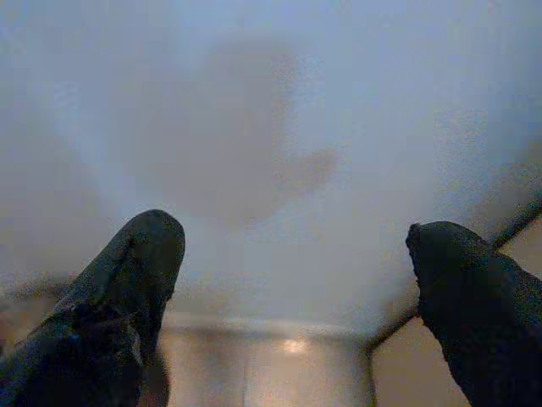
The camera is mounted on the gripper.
[request] Determine whether the spot at pixel 294,52 is positioned farther from the camera than the spot at pixel 148,309.
[reply] Yes
[request] Any idea how far the spot at pixel 476,266 is from the spot at pixel 491,376?
[reply] 21 mm
[request] Calculate the distance from the spot at pixel 294,52 to the spot at pixel 148,309.
[reply] 160 mm
[request] Please determine how far apart the spot at pixel 100,270 and the spot at pixel 500,342 are.
[reply] 79 mm
[request] Which would the camera see as farther away: the spot at pixel 100,270 or the spot at pixel 351,155?
[reply] The spot at pixel 351,155
[request] What distance is the spot at pixel 476,266 from the camera at?
[reply] 74 mm
[request] How far off is the spot at pixel 491,376 from whoever took this picture?
[reply] 67 mm
[request] What is the distance between the camera and the spot at pixel 500,342?
[reply] 65 mm
